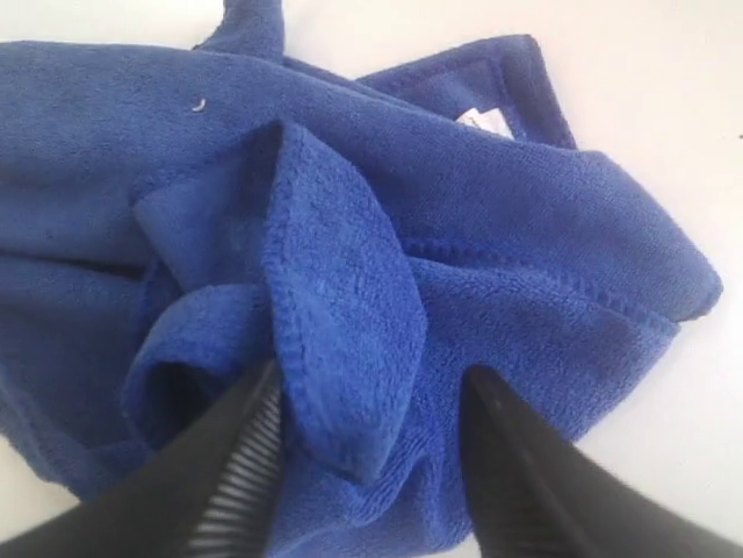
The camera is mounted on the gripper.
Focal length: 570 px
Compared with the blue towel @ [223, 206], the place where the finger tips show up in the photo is lower.
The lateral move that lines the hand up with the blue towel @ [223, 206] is 5 centimetres to the left.
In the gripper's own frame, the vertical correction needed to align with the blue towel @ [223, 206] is 2 centimetres up.
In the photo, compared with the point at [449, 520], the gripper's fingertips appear higher.
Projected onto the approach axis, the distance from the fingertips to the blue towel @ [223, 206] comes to 8 centimetres.
